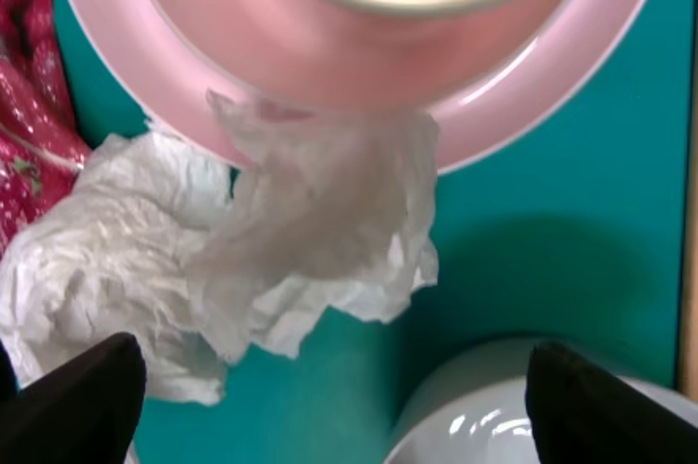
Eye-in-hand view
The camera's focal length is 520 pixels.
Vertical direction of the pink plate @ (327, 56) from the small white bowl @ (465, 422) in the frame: up
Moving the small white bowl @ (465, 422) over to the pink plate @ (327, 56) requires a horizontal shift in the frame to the left.
